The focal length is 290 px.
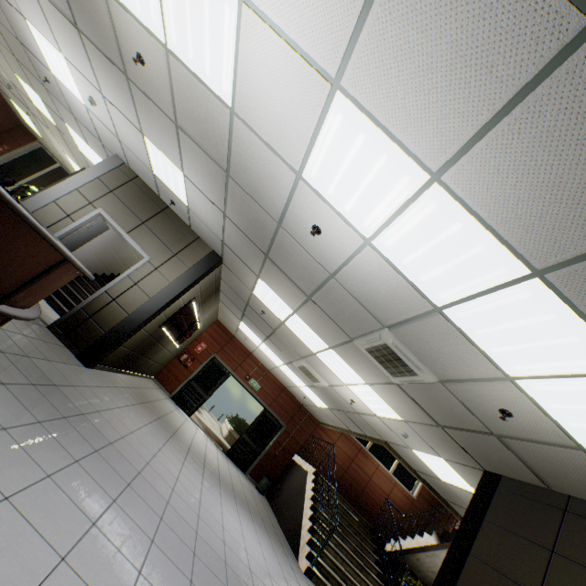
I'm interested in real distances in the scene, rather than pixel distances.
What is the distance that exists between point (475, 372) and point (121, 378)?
7191mm

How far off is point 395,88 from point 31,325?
5.92 meters

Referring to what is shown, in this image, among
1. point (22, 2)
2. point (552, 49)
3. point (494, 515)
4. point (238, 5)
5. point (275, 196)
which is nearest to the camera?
point (552, 49)

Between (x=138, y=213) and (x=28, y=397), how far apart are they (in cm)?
457

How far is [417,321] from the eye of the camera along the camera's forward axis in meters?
3.37

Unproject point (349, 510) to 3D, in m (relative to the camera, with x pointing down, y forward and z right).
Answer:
(6.81, 9.17, 1.76)

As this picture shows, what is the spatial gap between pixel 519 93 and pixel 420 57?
58cm

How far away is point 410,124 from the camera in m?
1.99

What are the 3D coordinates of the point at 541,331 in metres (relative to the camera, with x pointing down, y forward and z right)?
(0.32, 2.38, 2.02)

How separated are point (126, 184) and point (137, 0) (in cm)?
424

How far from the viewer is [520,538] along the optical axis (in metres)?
3.69

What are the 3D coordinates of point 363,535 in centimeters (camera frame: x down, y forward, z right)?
(704, 852, 206)

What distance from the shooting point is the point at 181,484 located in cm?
446

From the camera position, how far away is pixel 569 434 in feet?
9.70

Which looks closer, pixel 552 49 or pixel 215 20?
pixel 552 49

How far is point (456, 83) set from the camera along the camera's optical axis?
168 centimetres

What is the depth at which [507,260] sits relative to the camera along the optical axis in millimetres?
2170

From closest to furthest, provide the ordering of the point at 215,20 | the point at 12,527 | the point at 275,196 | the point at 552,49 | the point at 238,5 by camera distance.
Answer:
the point at 552,49, the point at 12,527, the point at 238,5, the point at 215,20, the point at 275,196

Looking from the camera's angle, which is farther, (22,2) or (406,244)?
(22,2)

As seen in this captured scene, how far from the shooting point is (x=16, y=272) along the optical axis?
1543mm

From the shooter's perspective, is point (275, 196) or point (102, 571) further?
point (275, 196)

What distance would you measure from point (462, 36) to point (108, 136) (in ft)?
23.3

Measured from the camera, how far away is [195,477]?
17.6ft
